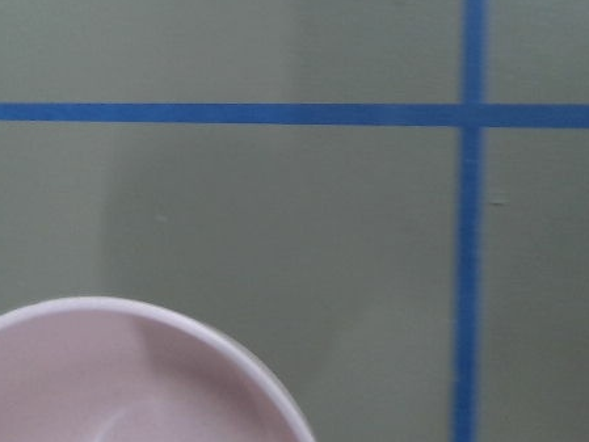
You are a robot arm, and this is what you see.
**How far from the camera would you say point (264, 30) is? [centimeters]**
About 29.4cm

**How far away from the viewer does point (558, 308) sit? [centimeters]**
About 25.5cm

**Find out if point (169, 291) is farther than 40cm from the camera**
No

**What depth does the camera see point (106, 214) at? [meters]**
About 0.314m

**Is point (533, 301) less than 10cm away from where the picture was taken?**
No

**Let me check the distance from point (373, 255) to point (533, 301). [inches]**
About 2.7in

